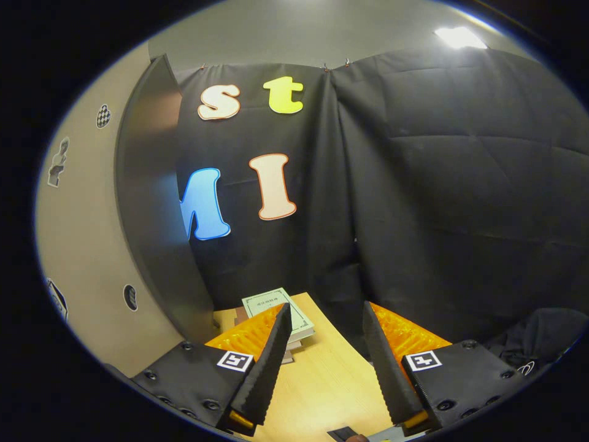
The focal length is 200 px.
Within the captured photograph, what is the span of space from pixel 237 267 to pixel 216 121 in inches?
25.09

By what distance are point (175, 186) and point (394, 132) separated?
735mm

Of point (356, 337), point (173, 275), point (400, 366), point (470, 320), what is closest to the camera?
point (400, 366)

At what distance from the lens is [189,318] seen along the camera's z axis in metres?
0.333

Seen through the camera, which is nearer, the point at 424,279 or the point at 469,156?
the point at 469,156

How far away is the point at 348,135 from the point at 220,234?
0.668 metres

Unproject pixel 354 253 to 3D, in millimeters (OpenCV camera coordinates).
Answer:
(258, 159, 804)

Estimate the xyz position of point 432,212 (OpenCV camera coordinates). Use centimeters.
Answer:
(45.0, -3.7, 52.6)

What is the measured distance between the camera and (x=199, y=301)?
17.45 inches

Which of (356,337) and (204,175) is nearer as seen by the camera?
(204,175)

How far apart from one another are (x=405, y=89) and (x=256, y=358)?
879 millimetres

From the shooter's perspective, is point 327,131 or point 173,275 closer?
point 173,275

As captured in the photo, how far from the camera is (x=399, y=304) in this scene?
2.157ft

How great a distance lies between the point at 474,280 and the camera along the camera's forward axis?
42.0 centimetres

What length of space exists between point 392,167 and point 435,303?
0.613 metres

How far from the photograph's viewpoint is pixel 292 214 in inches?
30.94

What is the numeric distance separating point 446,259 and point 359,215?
391mm

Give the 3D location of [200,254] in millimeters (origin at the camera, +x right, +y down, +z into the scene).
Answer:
(-345, 133, 648)

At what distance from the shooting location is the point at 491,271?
0.368 m

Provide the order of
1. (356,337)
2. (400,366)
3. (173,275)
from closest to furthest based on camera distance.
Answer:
(400,366)
(173,275)
(356,337)

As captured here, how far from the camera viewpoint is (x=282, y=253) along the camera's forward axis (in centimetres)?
78.6

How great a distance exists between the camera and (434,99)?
16.50 inches

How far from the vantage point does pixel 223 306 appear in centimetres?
69.9
